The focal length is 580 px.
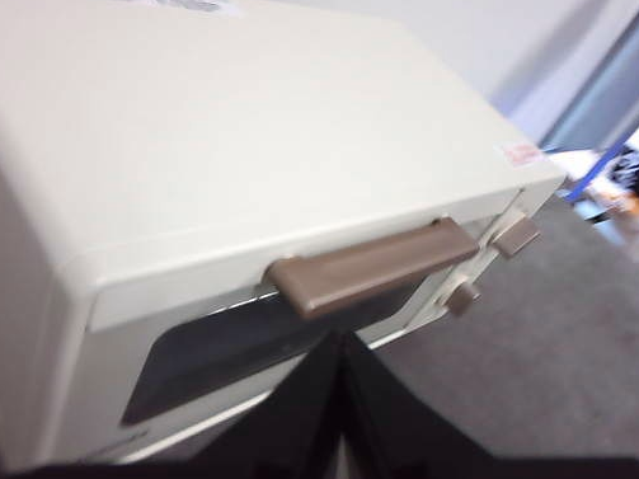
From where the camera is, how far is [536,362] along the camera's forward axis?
585mm

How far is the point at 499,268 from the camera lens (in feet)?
2.25

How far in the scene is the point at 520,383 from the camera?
55.1 centimetres

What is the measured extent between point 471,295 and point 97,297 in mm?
339

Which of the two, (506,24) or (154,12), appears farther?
(506,24)

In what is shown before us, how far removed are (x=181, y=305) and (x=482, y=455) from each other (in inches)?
6.62

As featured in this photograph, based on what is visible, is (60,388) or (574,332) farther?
(574,332)

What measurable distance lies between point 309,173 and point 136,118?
0.261ft

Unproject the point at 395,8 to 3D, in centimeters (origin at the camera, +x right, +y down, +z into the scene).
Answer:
(10.8, -32.7, 81.1)

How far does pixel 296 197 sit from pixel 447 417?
0.31m

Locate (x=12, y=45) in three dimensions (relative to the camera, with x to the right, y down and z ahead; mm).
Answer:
(-128, -81, 245)

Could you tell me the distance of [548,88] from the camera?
137.7cm

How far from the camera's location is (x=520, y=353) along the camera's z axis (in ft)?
1.92

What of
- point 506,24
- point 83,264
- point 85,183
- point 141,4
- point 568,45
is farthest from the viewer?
point 568,45

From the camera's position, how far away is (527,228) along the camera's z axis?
0.42 meters

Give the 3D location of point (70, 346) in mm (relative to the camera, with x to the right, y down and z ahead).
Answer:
(-86, 37, 204)

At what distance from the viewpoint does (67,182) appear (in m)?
0.20

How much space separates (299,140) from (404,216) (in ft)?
0.21

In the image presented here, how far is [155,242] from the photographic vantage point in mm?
202

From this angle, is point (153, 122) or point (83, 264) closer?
point (83, 264)

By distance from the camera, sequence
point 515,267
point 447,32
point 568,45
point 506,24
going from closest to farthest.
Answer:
point 515,267
point 447,32
point 506,24
point 568,45

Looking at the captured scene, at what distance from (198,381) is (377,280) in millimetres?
114

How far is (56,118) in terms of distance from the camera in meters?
0.23
